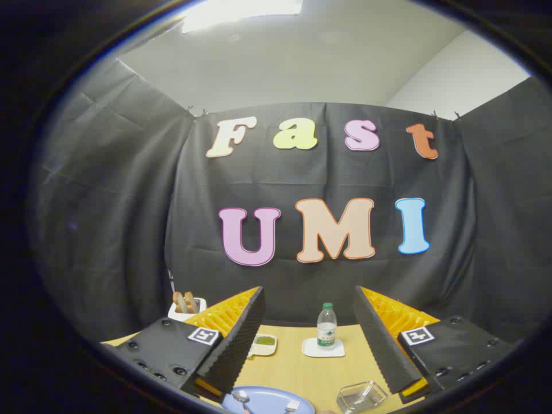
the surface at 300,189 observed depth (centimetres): 85.4
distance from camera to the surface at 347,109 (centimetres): 94.5
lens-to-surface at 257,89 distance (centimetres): 174.7
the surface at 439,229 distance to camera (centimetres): 62.8
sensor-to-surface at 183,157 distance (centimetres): 110.3
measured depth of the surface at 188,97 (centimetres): 173.8
